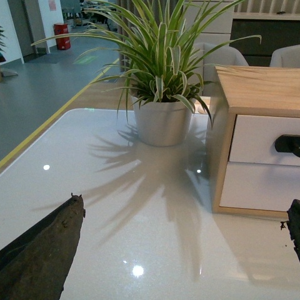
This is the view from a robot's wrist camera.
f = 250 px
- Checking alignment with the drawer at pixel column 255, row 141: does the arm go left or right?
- Right.
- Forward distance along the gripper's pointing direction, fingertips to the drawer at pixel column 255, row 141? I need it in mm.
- 245 mm.
